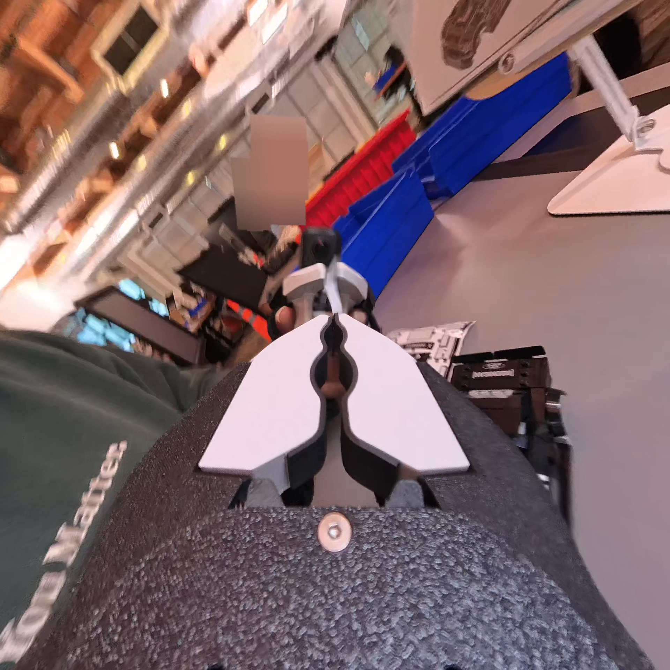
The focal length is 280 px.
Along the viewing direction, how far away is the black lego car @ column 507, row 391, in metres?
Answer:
Maybe 0.187 metres.
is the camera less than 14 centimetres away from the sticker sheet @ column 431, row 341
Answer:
no
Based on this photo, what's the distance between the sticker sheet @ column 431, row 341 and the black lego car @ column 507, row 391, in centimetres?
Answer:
Around 11.7 centimetres.
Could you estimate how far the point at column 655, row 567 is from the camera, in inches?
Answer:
Roughly 4.7 inches from the viewpoint.
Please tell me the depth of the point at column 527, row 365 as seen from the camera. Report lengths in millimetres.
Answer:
That's 190 millimetres.
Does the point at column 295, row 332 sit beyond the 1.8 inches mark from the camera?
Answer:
yes
